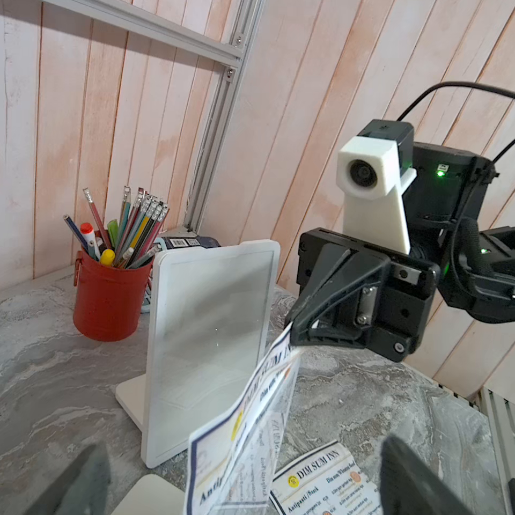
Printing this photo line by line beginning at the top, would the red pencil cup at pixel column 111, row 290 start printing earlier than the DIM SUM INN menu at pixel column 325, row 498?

yes

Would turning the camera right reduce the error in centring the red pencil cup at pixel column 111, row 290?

no

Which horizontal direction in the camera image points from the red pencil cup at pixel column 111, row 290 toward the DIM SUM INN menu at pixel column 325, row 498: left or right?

right

